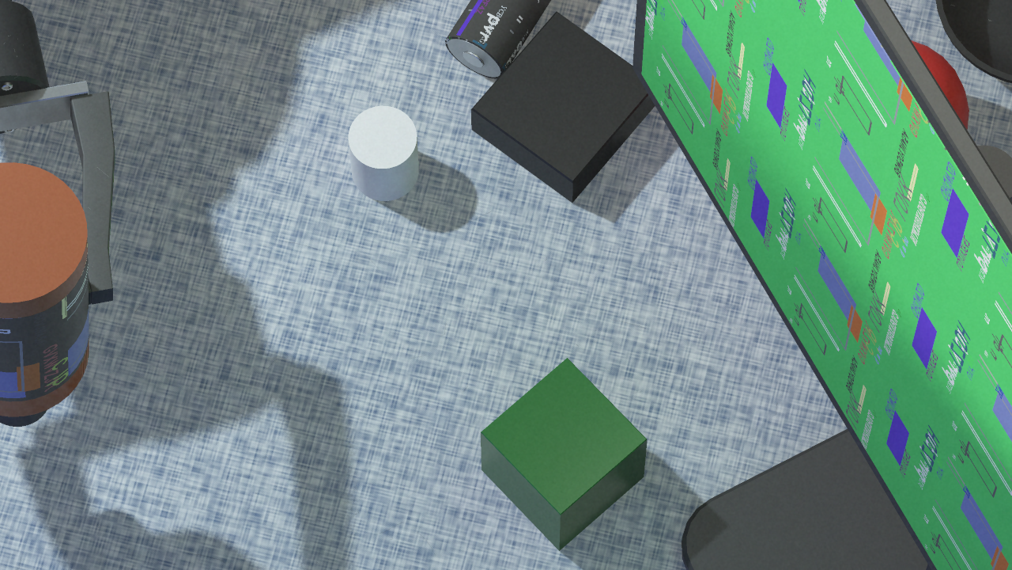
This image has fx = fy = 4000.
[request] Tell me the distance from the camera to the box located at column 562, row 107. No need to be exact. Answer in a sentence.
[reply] Along the camera's viewing axis, the box located at column 562, row 107 is 1.9 m out.
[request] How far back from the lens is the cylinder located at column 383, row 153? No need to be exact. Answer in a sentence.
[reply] The scene depth at the cylinder located at column 383, row 153 is 1.9 m.
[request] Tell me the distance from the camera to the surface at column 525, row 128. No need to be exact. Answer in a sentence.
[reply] The surface at column 525, row 128 sits 1.9 m from the camera.
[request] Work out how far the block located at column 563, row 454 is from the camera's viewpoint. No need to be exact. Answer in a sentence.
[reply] From where the picture was taken, the block located at column 563, row 454 is about 1.8 m away.
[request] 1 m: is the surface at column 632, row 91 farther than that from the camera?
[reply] yes
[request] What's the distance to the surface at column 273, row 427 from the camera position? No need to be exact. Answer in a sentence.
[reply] The surface at column 273, row 427 lies at roughly 1.9 m from the camera.
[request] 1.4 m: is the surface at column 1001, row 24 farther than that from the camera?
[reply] yes
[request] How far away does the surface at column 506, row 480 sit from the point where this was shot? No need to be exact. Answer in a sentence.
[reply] The surface at column 506, row 480 is at a depth of 1.8 m.
